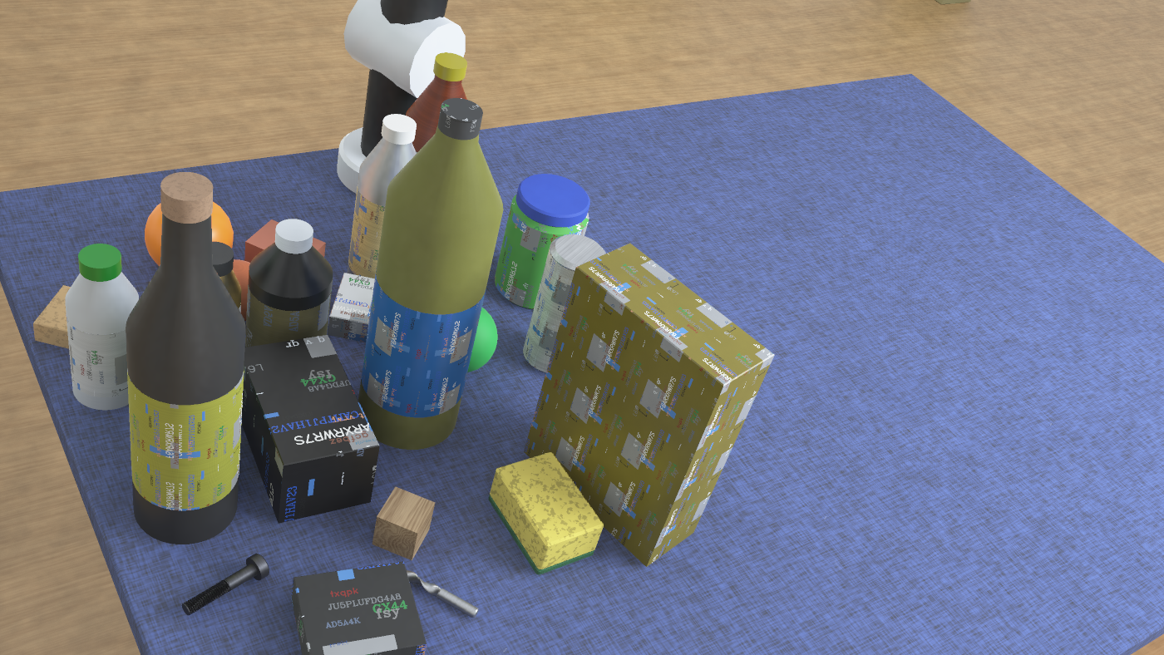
[request] 30 inches — is pixel (955, 114) closer than that to the camera?
[reply] No.
[request] 70 inches — is the box located at (644, 398) closer than that to the camera?
[reply] Yes.
[request] 82 inches — is the bottle located at (288, 288) closer than that to the camera?
[reply] Yes.
[request] 60 inches — is pixel (505, 432) closer than that to the camera?
[reply] Yes.
[request] 90 inches — is pixel (287, 239) closer than that to the camera?
[reply] Yes.
[request] 20 inches — is pixel (1019, 385) closer than that to the camera?
[reply] No.
[request] Measured from the camera, is pixel (305, 650) farther than pixel (313, 372)?
[reply] No.
[request] In three-dimensional space, how far apart are the box located at (644, 398) and pixel (305, 650)? Answer in a sentence.
[reply] My estimate is 11.9 inches.
